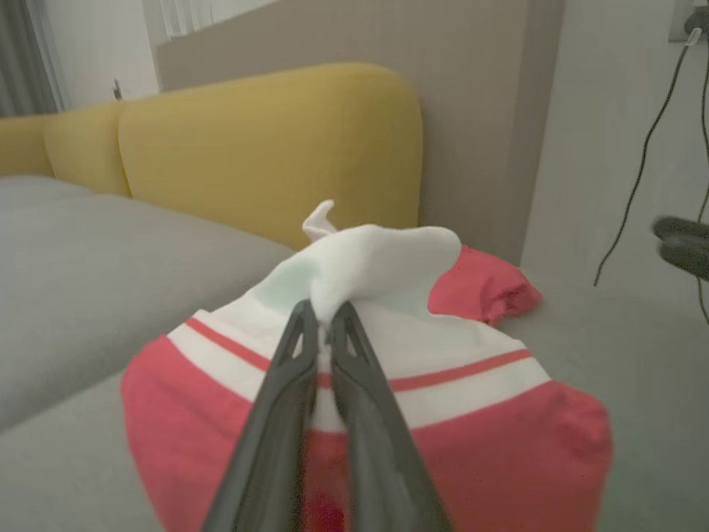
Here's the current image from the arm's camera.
What depth would a depth sensor at the camera report for point (481, 35)? I need it in mm. Use a full sentence.

As far as I can tell, point (481, 35) is 739 mm from the camera.

How much distance separates the camera from point (158, 188)? I need it in mm. Tell me briefly.

Point (158, 188) is at a depth of 1194 mm.

Estimate how far point (158, 188) lies from point (481, 35) in the physical scene. I need it in mm. Tell me briefly.

Point (481, 35) and point (158, 188) are 1043 mm apart.

Let me know the depth of point (304, 126). I need it in mm. Tell me briefly.

Point (304, 126) is at a depth of 695 mm.

Give me the depth of point (471, 231). I need it in mm. Tell me briefly.

Looking through the camera, point (471, 231) is about 877 mm away.

Which of point (165, 64) or point (242, 131) is the shorter distance from the camera? Use a full sentence.

Between point (165, 64) and point (242, 131), the one closer to the camera is point (242, 131).

what is distance of point (108, 161) to the camera
I need it in mm. Tell me briefly.

The camera sees point (108, 161) at a depth of 1389 mm.

